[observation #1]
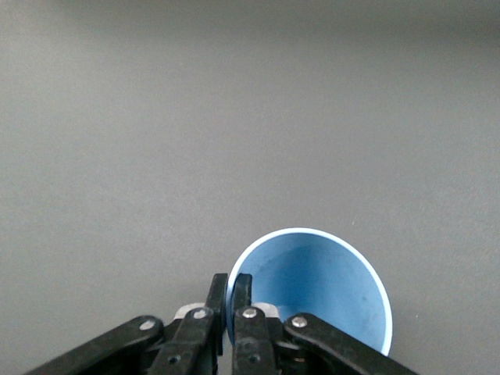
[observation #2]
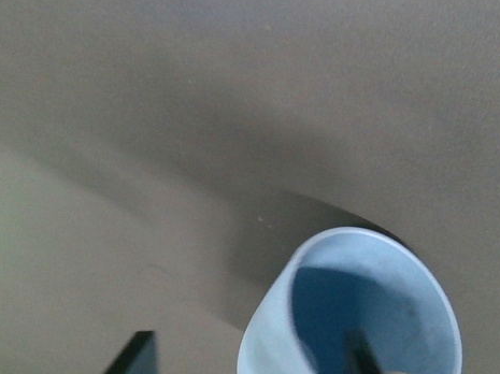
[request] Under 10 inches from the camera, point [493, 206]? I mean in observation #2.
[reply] Yes
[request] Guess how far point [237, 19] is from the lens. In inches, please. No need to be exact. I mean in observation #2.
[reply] 6 inches
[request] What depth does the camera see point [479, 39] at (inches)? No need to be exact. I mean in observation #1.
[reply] 12 inches
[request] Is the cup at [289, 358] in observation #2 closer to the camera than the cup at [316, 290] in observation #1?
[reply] Yes
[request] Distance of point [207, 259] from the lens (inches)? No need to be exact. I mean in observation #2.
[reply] 9 inches
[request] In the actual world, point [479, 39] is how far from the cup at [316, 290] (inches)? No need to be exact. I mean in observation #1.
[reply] 13 inches
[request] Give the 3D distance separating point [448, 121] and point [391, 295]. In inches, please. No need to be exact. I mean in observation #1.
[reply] 7 inches
